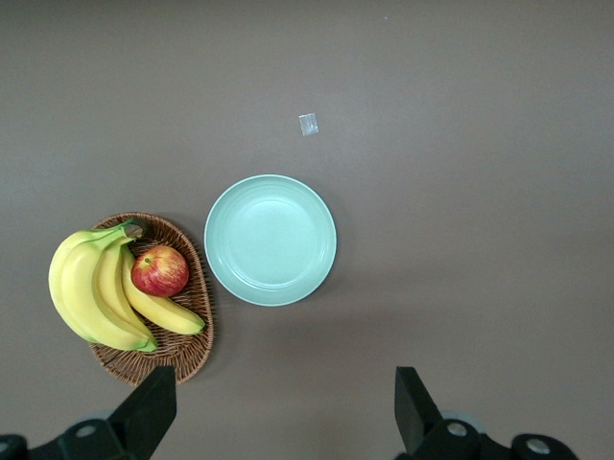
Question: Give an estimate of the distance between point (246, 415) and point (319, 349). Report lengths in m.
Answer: 0.169m

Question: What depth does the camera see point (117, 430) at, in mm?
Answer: 110mm

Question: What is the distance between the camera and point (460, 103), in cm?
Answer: 53.8cm

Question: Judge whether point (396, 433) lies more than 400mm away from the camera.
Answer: yes

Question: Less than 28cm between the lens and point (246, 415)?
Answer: no

